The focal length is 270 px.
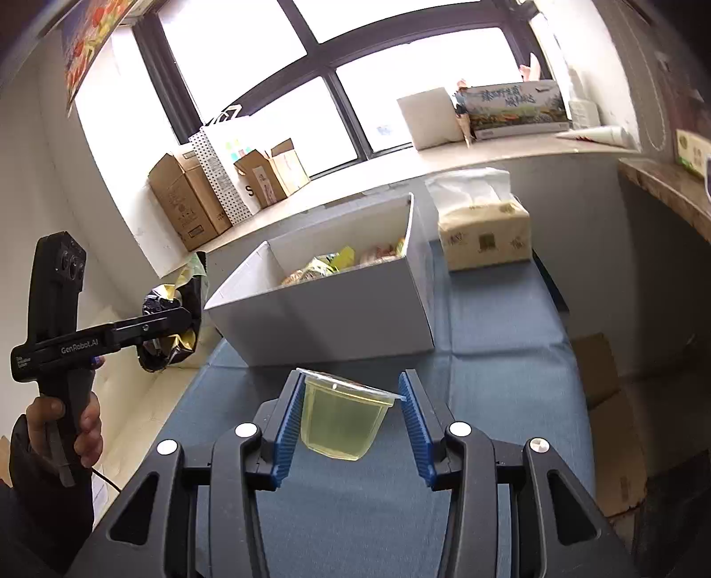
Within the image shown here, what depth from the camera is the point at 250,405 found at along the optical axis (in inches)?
13.17

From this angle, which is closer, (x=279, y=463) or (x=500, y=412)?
(x=279, y=463)

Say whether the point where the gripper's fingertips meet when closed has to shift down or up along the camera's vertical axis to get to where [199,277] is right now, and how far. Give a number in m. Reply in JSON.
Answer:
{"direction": "up", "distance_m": 0.062}

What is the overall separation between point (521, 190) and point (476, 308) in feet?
0.870

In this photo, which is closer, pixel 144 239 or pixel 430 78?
pixel 430 78

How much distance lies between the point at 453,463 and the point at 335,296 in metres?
0.222

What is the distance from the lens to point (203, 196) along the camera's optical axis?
0.823 metres

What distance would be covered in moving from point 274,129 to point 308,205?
0.692 metres

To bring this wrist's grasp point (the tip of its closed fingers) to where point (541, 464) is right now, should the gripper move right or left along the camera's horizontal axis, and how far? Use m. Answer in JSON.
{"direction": "right", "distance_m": 0.051}

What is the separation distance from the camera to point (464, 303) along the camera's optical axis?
329 millimetres

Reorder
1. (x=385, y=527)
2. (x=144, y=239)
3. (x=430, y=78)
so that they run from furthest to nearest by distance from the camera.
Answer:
(x=144, y=239)
(x=430, y=78)
(x=385, y=527)

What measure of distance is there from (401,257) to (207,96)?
1.382 meters

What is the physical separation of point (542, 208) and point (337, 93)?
0.836 meters

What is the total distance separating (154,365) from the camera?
181 mm

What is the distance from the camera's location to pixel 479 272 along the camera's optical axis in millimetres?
365

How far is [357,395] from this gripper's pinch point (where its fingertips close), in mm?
25

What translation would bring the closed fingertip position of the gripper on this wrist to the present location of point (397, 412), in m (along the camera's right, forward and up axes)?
(0.044, 0.121, -0.065)

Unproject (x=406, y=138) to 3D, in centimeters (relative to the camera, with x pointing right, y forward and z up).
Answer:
(21.0, 87.1, 63.7)

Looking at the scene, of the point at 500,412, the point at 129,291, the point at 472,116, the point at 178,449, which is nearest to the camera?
the point at 178,449

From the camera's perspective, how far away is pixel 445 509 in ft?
0.517

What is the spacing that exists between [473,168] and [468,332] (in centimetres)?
29.9

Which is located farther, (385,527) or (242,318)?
(242,318)

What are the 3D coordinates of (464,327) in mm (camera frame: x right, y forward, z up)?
(132, 298, -22)

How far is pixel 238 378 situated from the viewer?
1.293ft

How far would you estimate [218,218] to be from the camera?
88.6 centimetres

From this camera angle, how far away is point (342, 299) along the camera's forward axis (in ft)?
0.900

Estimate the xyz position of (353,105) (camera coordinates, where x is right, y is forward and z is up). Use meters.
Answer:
(0.011, 0.826, 0.764)
